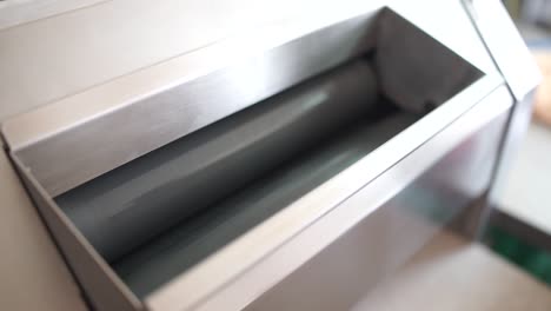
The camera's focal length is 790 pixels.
The brushed metal panel at column 180, row 106 is at a depth of 651mm.
